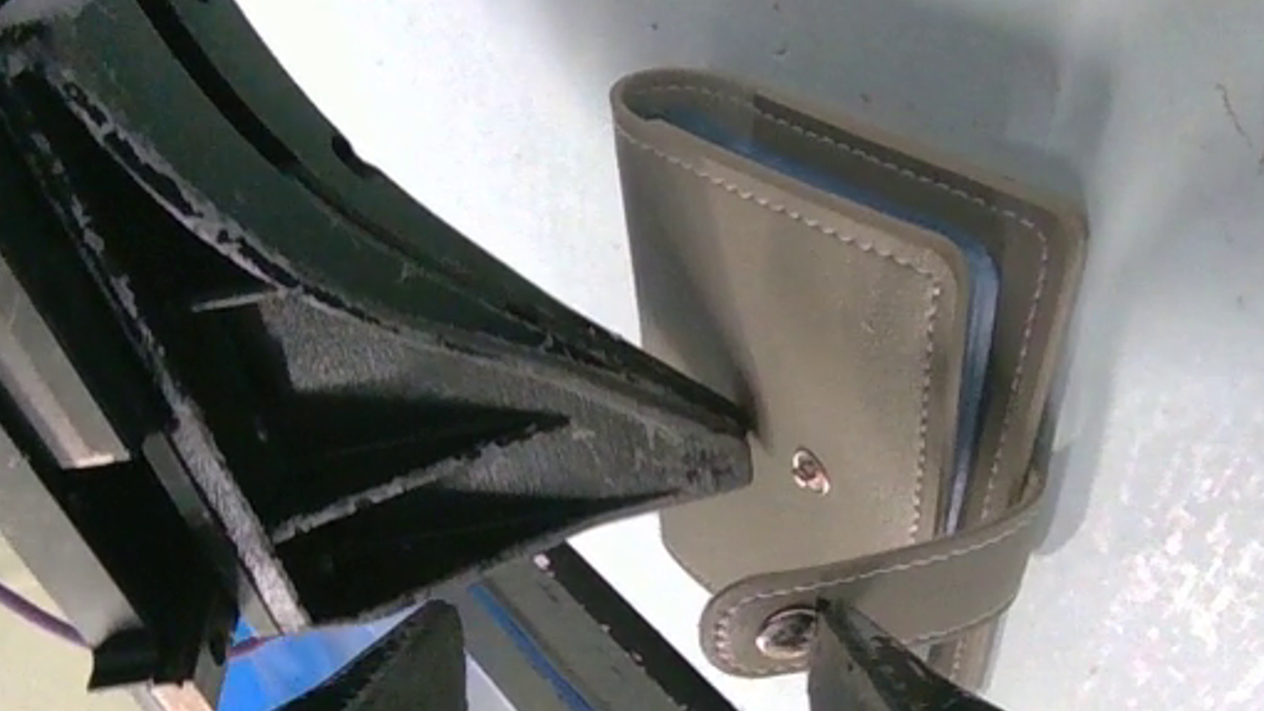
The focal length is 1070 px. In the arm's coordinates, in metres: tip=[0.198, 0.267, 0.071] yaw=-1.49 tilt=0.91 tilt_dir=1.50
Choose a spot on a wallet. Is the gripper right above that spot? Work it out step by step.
Wallet: pixel (853, 266)
Where the gripper would land: (852, 482)
Error right in the image ≈ -0.006 m
Error up in the image ≈ 0.038 m
Image right, in the arm's axes = (cos(yaw), sin(yaw)) = (cos(-1.49), sin(-1.49)) = (0.081, -0.997)
Image up, in the arm's axes = (-sin(yaw), cos(yaw)) = (0.997, 0.081)
Move = error right × image right + error up × image up = -0.006 × (0.081, -0.997) + 0.038 × (0.997, 0.081) = (0.037, 0.009) m
New position = tip + move = (0.198, 0.267) + (0.037, 0.009) = (0.235, 0.276) m
Distance to move = √(0.037² + 0.009²) = 0.038 m
Lined up (within 0.02 m)? 0.038 ≥ 0.02, so no
